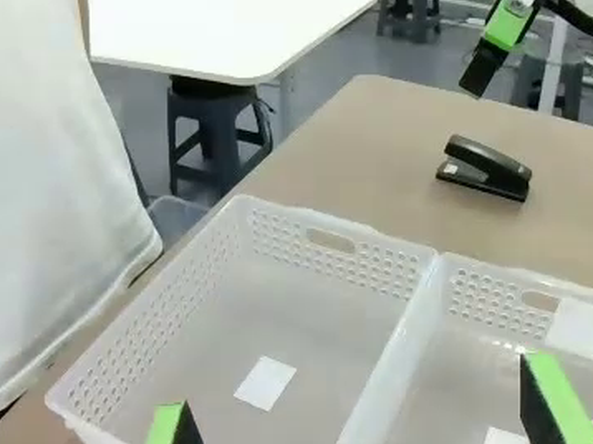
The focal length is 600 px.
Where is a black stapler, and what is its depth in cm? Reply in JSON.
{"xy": [474, 166], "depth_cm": 72.7}
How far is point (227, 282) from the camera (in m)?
0.597
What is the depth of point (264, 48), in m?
1.109
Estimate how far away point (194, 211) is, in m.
1.956
